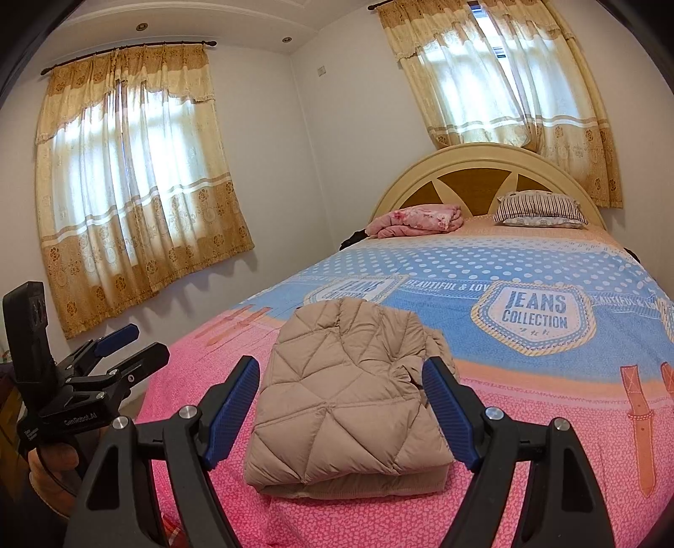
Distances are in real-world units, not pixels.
Please determine how far apart the spot at pixel (x=385, y=138) and the spot at pixel (x=171, y=294) are.
approx. 1.98 meters
Please determine how far apart the spot at pixel (x=337, y=275) and the spot at pixel (x=347, y=176) are.
approx. 1.48 meters
Please determine how far apart the spot at pixel (x=549, y=205) and the spot at pixel (x=256, y=340) are.
approx. 1.64 meters
In this picture, how far from the camera is the spot at pixel (x=256, y=340)?
approx. 0.70 meters
Judge whether the spot at pixel (x=436, y=97) lies more than 3.1 meters away from the camera. Return a boolean.
false
Identify whichever of the spot at pixel (x=549, y=205) and the spot at pixel (x=347, y=176) lies farther from the camera.
the spot at pixel (x=347, y=176)
